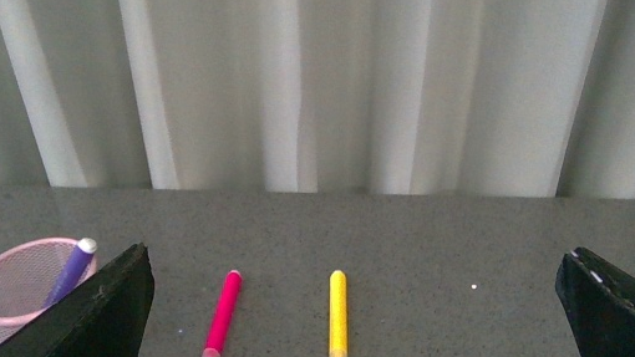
Operator: Determine the vertical component, in the gripper camera image, of the pink pen seen at <213, 348>'s offset from the gripper's pointing line.
Robot: down 29.0 cm
Operator: How far past the fingertips, in the pointing direction, is the pink pen seen at <213, 348>?
Robot: 20.6 cm
Operator: Q: lateral offset of the pink pen seen at <213, 348> from the end effector's fingertips.
Robot: left 8.9 cm
